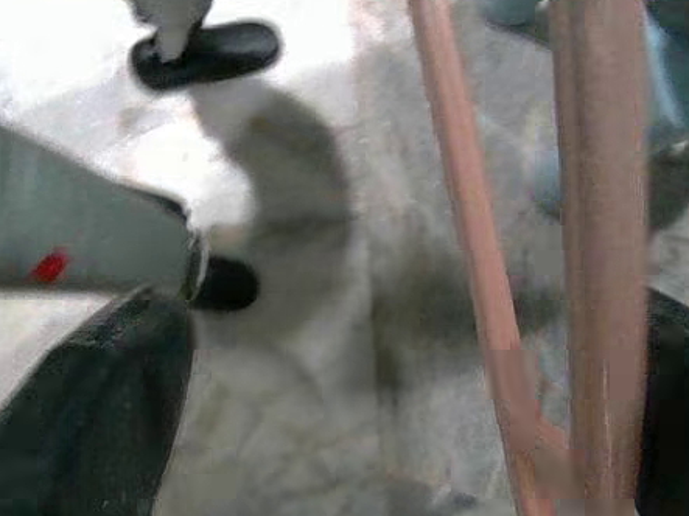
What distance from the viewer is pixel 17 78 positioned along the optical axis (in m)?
0.798

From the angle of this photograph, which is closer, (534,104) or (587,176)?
(587,176)

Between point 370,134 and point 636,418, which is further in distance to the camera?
point 370,134

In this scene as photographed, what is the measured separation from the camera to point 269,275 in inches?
30.89

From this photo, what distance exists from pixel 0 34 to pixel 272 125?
1.220ft

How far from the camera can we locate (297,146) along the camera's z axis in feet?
2.608

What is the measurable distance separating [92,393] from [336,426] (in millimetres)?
743

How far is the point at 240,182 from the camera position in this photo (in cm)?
78.9

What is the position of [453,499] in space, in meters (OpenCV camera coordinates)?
(0.137, 0.304, 0.783)

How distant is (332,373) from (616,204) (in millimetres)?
730

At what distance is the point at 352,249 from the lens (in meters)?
0.791

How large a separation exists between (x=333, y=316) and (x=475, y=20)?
0.423 metres

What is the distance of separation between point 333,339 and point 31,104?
0.485 meters

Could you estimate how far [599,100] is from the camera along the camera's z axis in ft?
0.225

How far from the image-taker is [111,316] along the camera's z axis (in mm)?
84

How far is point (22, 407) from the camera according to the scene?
6.6 centimetres

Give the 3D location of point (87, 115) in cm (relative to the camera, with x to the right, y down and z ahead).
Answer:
(-32.5, -18.0, 79.2)

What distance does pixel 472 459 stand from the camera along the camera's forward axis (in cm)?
78.6

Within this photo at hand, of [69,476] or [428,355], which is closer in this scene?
[69,476]

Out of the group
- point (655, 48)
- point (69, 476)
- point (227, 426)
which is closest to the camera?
point (69, 476)

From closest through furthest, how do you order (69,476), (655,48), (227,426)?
1. (69,476)
2. (655,48)
3. (227,426)

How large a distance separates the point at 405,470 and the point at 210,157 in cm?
46.2

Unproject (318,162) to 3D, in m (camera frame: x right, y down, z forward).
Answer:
(-0.033, -0.120, 0.795)
